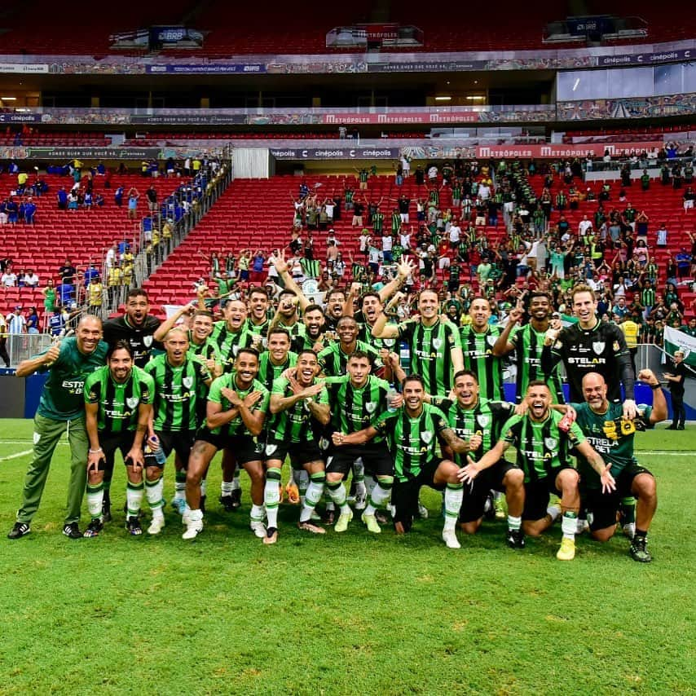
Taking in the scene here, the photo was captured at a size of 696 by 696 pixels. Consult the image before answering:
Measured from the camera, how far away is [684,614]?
4.24 meters

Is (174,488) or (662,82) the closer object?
(174,488)

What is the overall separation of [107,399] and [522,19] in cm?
4025

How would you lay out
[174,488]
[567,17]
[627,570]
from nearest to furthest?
[627,570] < [174,488] < [567,17]

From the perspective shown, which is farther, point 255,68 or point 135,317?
point 255,68

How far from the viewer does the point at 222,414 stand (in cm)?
591

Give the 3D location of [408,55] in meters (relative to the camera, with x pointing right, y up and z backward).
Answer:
(3.27, 15.71, -34.81)

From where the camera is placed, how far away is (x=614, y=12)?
37156 mm

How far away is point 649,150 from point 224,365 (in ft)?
96.2

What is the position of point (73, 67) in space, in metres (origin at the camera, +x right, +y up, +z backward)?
(-15.16, 15.52, -35.78)

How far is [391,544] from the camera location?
571 cm

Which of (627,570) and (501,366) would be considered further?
(501,366)

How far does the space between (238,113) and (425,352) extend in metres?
31.7

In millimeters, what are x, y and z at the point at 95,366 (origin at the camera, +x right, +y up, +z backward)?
(-2371, -172, -6086)

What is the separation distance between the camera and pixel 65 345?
230 inches

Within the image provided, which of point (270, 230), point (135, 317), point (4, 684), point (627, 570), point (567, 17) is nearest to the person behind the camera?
point (4, 684)

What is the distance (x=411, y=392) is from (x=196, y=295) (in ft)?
49.1

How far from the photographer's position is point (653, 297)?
1702cm

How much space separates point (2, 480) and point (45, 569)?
373 centimetres

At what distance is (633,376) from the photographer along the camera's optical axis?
607 cm

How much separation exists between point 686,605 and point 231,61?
36.7 m

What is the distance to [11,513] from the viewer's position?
658cm

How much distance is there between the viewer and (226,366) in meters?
7.13
